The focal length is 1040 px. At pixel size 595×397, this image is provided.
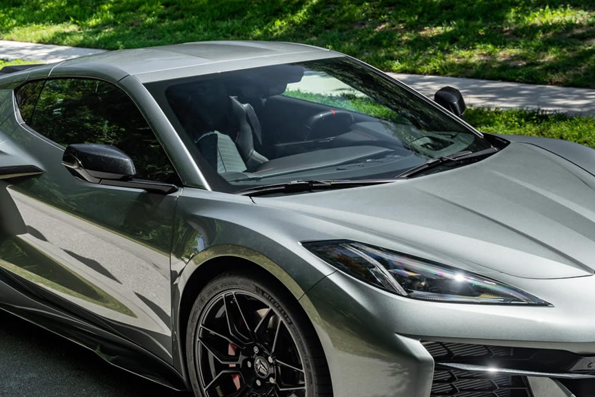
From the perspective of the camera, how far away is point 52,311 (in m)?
4.56

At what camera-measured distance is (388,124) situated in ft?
15.2

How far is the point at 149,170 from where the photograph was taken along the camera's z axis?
4.18 m

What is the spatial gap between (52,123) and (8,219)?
1.59 ft

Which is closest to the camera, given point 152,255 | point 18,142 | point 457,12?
point 152,255

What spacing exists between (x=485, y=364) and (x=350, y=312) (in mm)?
448

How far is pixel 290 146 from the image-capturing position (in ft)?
14.1

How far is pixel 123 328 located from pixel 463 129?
1847mm

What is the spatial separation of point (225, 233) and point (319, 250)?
1.29ft

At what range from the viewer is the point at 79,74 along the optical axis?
4756 mm

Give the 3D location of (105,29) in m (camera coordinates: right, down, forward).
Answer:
(-3.39, -2.97, 18.23)

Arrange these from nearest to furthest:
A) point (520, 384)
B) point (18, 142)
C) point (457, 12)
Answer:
point (520, 384) → point (18, 142) → point (457, 12)

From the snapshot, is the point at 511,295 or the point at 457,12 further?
the point at 457,12

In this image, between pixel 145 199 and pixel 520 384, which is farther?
pixel 145 199

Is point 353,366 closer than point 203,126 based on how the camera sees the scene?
Yes

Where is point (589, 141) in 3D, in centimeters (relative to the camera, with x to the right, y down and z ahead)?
(249, -49, 890)

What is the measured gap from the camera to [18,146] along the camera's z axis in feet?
15.8

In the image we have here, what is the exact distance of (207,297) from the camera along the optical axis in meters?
3.74

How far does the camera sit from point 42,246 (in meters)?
4.55

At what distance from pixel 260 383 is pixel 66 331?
4.04 feet

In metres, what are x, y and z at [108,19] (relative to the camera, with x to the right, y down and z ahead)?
(-3.46, -3.27, 18.96)

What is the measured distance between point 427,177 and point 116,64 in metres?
1.53

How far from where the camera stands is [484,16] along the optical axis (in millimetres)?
15153
